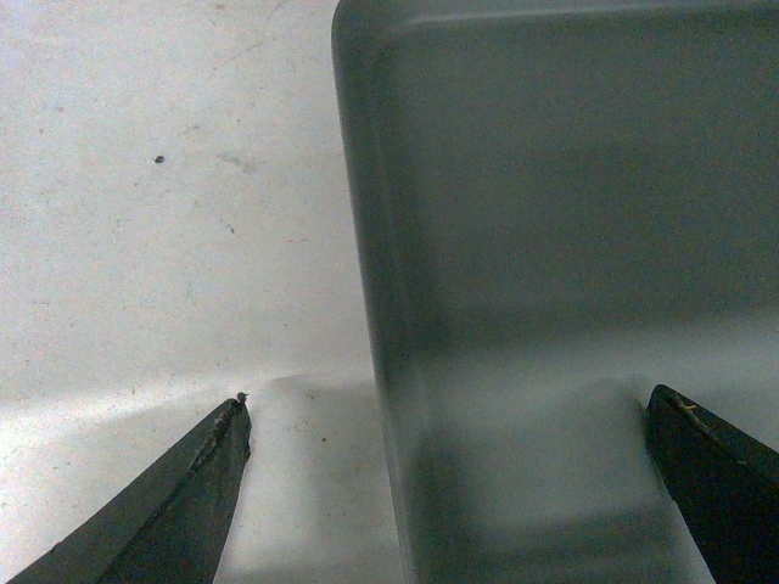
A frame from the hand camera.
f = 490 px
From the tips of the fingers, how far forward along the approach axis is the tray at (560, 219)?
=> 1.7 inches
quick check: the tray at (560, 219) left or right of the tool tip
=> Right
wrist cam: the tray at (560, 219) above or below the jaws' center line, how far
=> Up 1.0 inches
